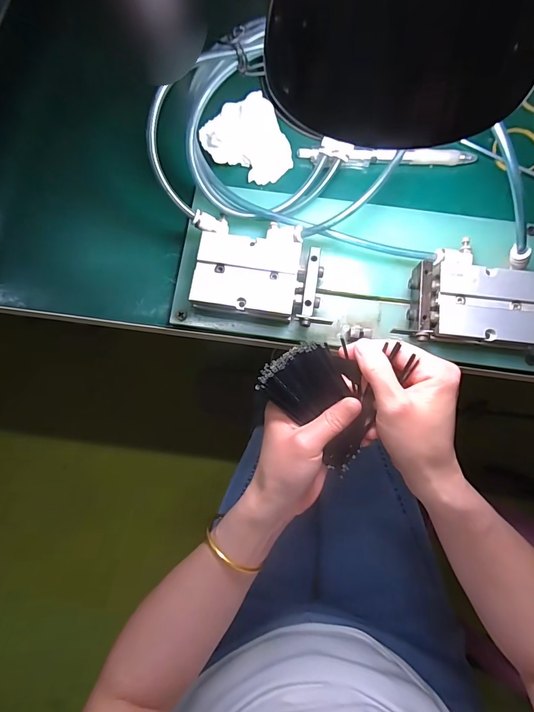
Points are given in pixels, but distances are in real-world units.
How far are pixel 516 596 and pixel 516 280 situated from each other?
228 mm

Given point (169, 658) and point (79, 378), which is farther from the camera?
point (79, 378)

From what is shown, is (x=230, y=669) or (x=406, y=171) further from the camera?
(x=230, y=669)

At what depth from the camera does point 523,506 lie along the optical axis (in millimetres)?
726

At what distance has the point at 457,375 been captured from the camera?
9.56 inches

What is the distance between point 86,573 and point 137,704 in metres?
1.184

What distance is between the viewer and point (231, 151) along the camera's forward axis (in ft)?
0.988

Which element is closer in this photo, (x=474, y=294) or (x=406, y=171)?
(x=474, y=294)

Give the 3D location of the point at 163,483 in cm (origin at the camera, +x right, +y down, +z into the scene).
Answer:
(-39.1, 48.9, 141.6)

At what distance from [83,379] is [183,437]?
42.5 centimetres

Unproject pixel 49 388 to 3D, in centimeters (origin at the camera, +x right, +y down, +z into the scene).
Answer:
(-76.4, 11.6, 132.3)

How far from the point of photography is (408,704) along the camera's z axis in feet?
1.069

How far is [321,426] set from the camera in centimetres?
26.7

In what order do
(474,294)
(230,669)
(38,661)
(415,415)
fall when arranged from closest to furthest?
(415,415)
(474,294)
(230,669)
(38,661)

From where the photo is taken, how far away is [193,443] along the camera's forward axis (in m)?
1.459

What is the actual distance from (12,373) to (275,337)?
1333 mm

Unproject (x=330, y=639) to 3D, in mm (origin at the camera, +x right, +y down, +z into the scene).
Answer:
(67, 297, 381)

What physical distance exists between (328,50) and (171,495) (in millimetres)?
1479

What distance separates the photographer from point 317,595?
0.498m

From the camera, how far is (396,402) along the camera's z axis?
9.24 inches

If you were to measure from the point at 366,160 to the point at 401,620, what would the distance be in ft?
1.573

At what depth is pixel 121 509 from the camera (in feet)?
4.467

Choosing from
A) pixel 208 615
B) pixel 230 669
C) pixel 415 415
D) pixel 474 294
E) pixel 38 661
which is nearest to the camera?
pixel 415 415
